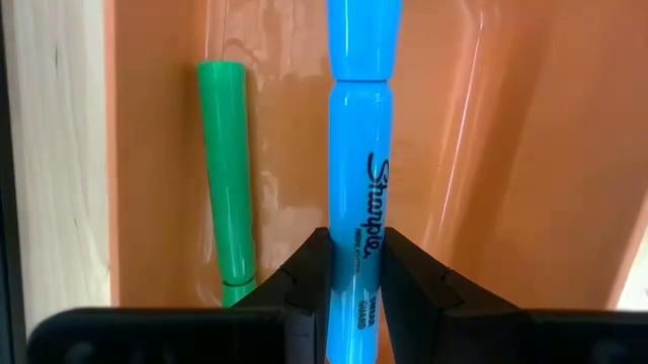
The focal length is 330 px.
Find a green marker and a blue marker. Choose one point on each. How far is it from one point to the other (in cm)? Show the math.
Green marker: at (227, 182), depth ≈ 13.8 cm
Blue marker: at (358, 182), depth ≈ 8.2 cm
Gap across the image ≈ 5.0 cm
Depth gap = 13.8 − 8.2 = 5.6 cm
Total distance = √(gap across the image² + depth gap²) = √(5.0² + 5.6²) = 7.5 cm
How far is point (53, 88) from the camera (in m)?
0.14
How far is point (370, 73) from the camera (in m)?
0.08
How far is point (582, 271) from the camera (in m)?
0.09
